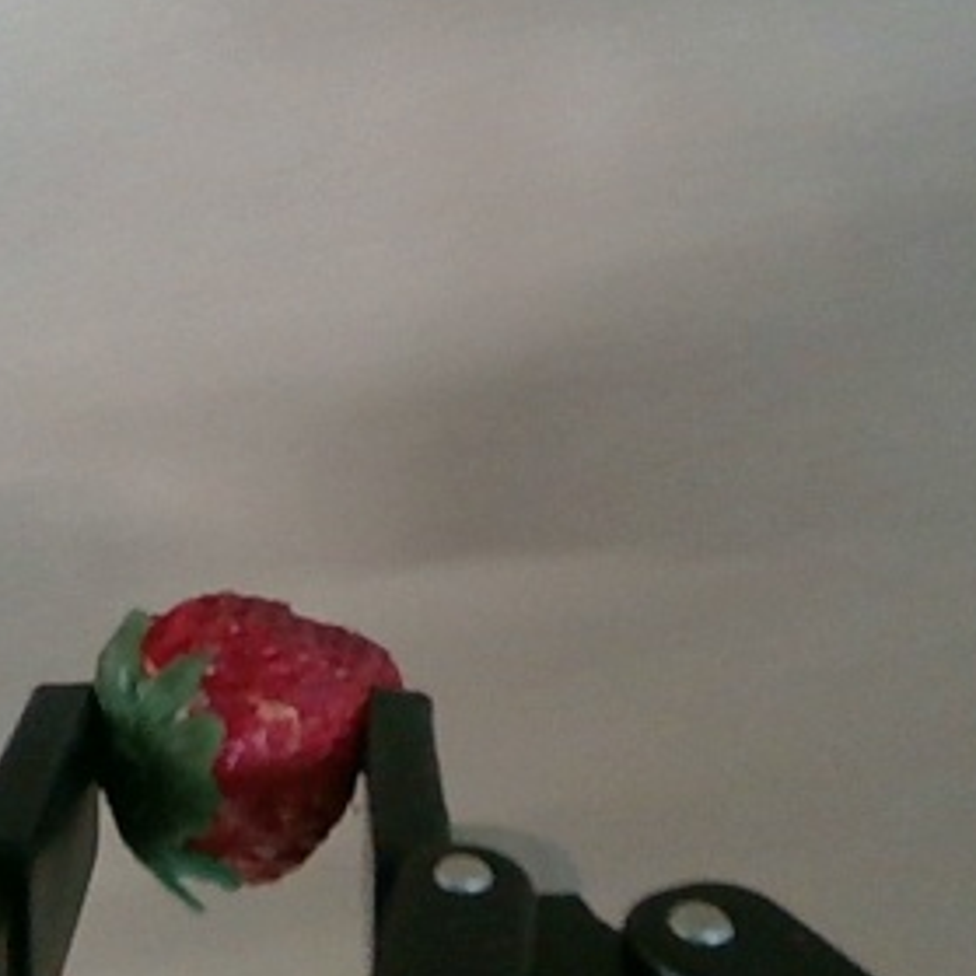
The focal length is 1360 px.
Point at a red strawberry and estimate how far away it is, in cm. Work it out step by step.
Position in the image: (236, 701)
Edge pixels: (160, 875), (279, 603)
Span in pixels = √((279 - 160)² + (875 - 603)²) = 297 px
Real span ≈ 3.1 cm
Depth = focal length · real span / span in pixels = 1360 · 3.1 / 297 = 14.2 cm
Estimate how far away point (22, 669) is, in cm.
23.6
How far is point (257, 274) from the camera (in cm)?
21.8
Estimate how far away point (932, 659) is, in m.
0.23
